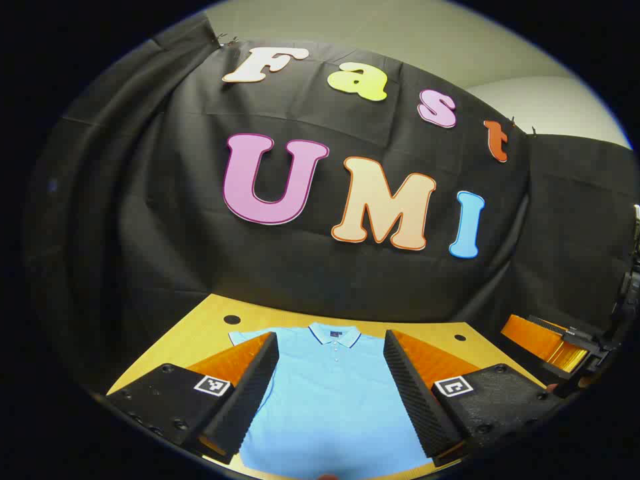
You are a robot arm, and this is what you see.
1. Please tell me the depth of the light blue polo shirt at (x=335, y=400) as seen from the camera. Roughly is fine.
Around 0.32 meters
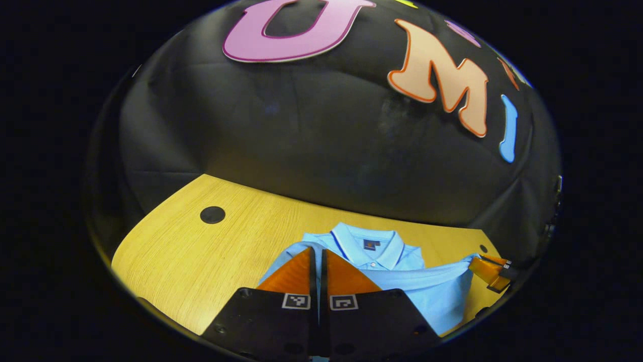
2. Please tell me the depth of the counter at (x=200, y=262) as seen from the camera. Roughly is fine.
Around 0.15 meters
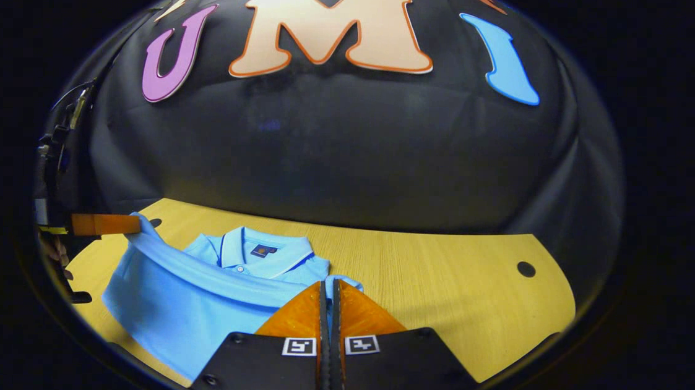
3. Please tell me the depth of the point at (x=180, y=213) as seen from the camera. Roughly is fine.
Around 0.36 meters
